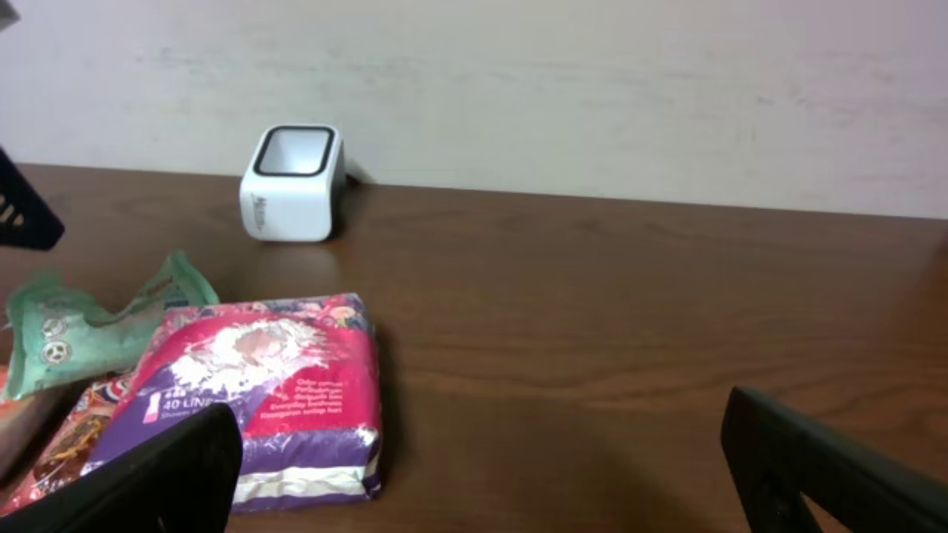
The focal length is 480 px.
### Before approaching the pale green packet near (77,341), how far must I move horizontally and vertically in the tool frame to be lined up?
left by 0.231m, down by 0.086m

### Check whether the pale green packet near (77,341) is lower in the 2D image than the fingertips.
no

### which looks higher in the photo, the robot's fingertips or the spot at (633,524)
the robot's fingertips

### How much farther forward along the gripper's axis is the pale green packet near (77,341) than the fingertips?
around 0.162m

